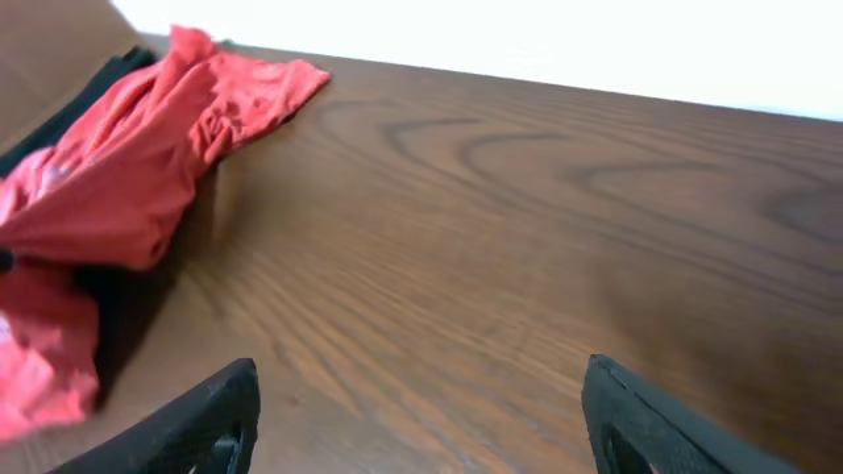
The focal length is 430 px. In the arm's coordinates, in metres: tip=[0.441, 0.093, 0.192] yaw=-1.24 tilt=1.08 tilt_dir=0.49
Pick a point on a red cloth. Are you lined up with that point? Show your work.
Red cloth: at (98, 192)
Going straight down, the gripper lands: below the image
Offset right in the image ≈ -0.332 m
Offset up in the image ≈ 0.226 m
Image right, in the arm's axes = (cos(yaw), sin(yaw)) = (cos(-1.24), sin(-1.24)) = (0.325, -0.946)
Image up, in the arm's axes = (-sin(yaw), cos(yaw)) = (0.946, 0.325)
Move = offset right · image right + offset up · image up = -0.332 · (0.325, -0.946) + 0.226 · (0.946, 0.325) = (0.106, 0.388) m
Target = tip + move = (0.441, 0.093) + (0.106, 0.388) = (0.547, 0.481) m
Length of the move = √(0.106² + 0.388²) = 0.402 m
Lined up (within 0.02 m)? 0.402 ≥ 0.02, so no
